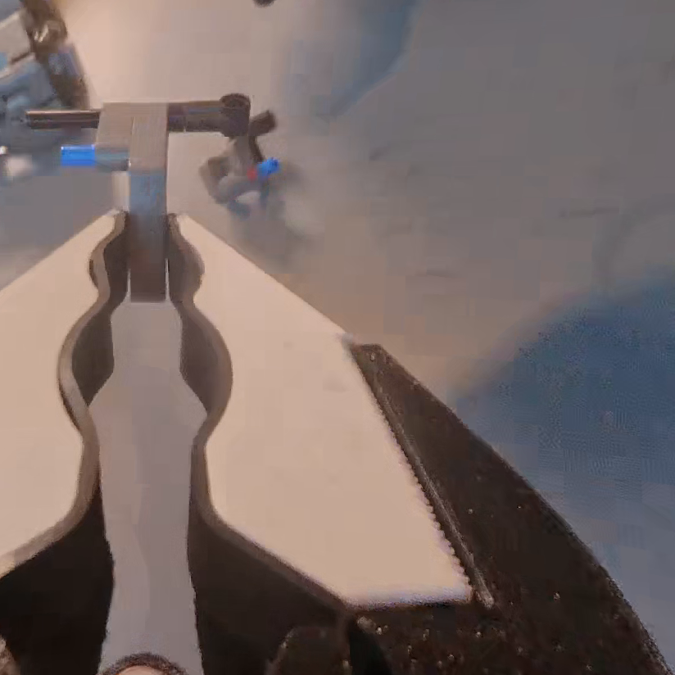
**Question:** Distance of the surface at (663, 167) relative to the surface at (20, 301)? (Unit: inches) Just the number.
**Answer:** 8.4

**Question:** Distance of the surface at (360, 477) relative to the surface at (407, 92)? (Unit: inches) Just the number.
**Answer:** 7.8

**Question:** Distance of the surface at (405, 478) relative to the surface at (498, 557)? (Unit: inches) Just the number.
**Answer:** 0.5

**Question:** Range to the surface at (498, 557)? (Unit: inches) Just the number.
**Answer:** 3.0

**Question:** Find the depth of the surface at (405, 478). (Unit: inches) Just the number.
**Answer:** 3.3

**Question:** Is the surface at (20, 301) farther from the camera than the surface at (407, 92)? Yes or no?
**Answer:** no

